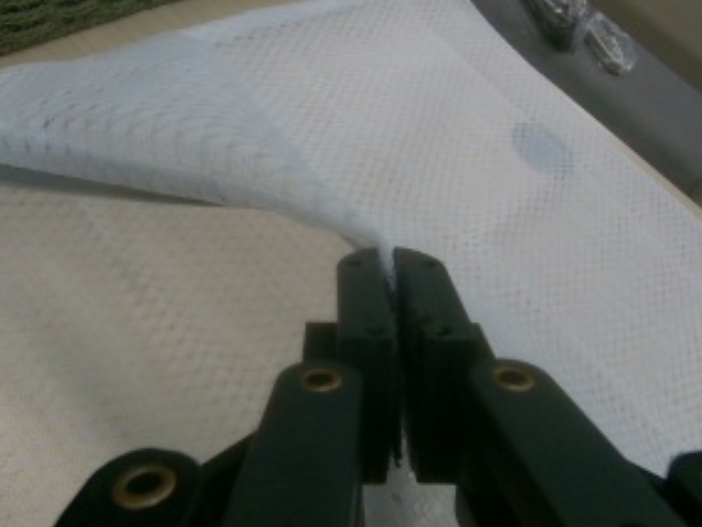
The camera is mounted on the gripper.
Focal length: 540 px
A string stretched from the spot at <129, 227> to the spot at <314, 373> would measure 18.0 centimeters.
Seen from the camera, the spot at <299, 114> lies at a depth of 30.0 centimeters.
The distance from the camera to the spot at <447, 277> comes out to 9.8 centimeters.
